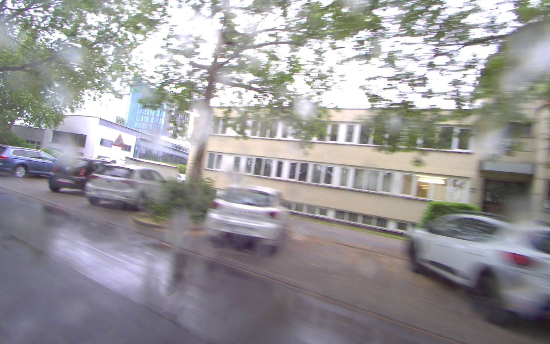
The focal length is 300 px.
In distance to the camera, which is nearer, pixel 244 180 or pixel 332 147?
pixel 332 147

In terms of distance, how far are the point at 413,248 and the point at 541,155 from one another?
39.6 ft

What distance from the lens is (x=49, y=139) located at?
59.2m

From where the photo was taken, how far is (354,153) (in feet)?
63.3

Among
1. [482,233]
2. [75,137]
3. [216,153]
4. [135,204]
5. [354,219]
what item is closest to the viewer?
[482,233]

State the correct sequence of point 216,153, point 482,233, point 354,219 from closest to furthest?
point 482,233 < point 354,219 < point 216,153

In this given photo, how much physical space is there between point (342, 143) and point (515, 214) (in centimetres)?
1003

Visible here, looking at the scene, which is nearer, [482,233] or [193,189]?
[482,233]

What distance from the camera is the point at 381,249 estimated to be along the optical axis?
943 centimetres

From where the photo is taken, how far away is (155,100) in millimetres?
12985

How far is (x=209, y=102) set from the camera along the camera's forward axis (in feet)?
33.2

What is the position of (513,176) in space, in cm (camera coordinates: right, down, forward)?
(1228, 23, 1544)

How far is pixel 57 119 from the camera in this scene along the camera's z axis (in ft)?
160

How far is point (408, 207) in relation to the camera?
1749 cm

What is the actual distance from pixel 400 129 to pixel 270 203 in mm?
4941

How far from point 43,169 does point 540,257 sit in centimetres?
1976

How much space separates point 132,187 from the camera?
9653mm

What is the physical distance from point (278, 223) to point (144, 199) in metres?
5.79

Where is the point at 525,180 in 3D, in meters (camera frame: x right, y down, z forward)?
(12.71, 0.40, 15.21)

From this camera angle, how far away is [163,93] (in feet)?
47.7

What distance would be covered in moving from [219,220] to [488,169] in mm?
15000

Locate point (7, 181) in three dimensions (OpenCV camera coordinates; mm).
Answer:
(-11614, 413, 12950)

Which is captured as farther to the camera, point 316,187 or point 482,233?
point 316,187
